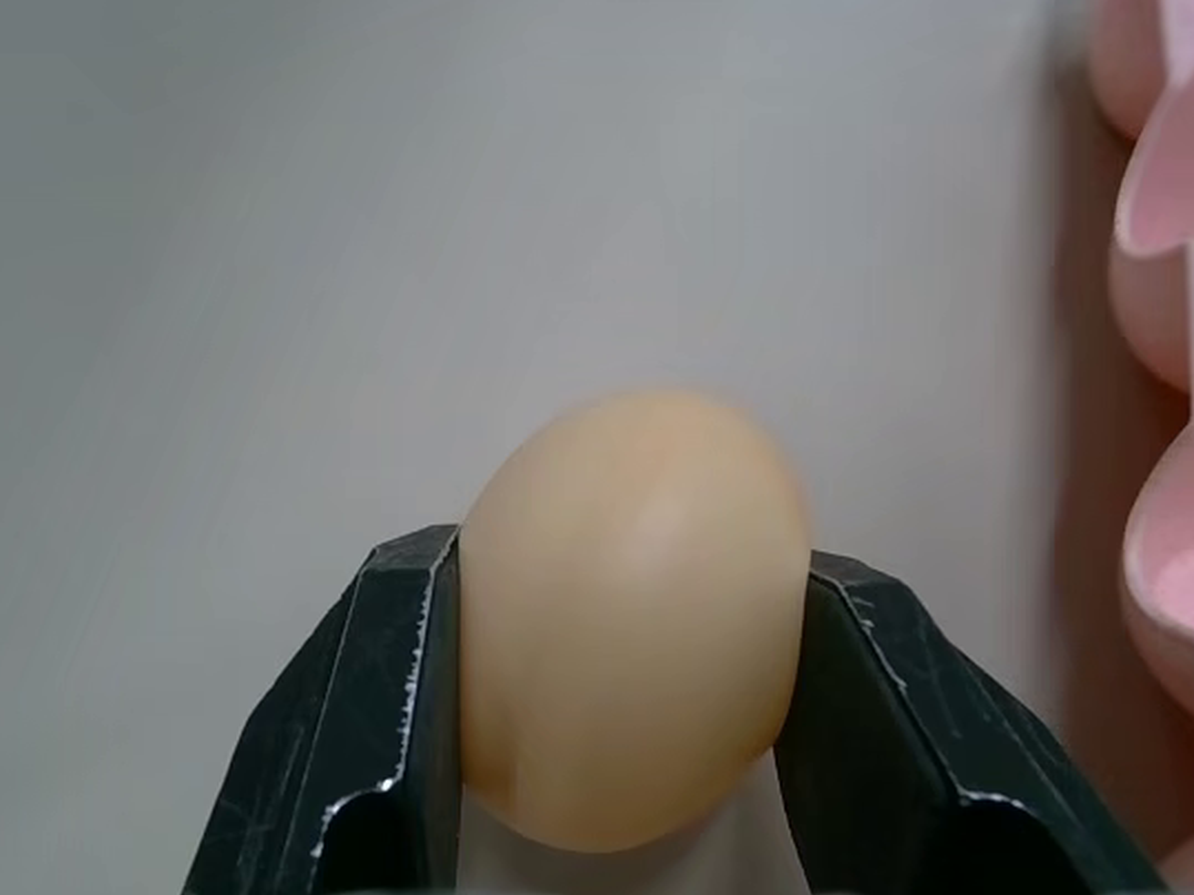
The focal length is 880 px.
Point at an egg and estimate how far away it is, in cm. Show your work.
Pixel: (634, 548)
Opposite edges: (633, 395), (637, 845)
Span in pixels = sqrt((637 - 633)^2 + (845 - 395)^2) = 450 px
Actual span: about 4.3 cm
Distance = focal length * actual span / span in pixels = 880 * 4.3 / 450 = 8.4 cm
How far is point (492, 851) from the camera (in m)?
0.09
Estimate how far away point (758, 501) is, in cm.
8.3
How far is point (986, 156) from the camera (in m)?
0.14
